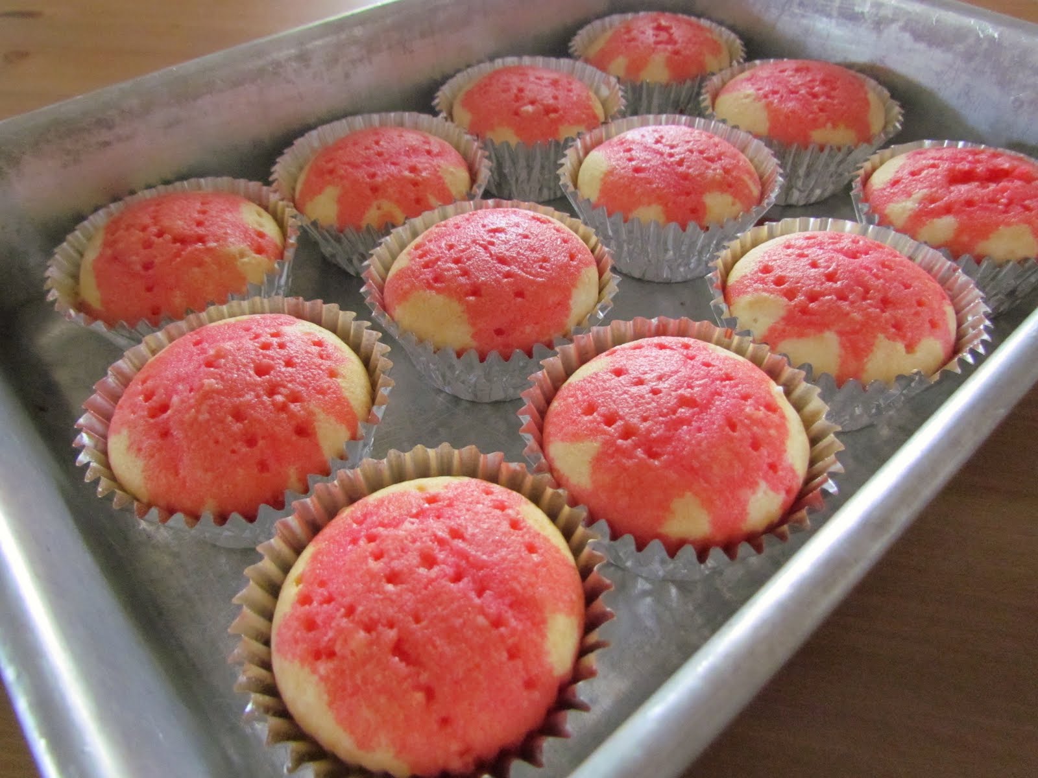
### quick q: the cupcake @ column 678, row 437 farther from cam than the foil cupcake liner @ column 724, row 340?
No.

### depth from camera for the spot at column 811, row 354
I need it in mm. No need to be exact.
The distance between the lens and the spot at column 811, row 354 is 232 mm.

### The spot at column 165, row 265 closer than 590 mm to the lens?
Yes.

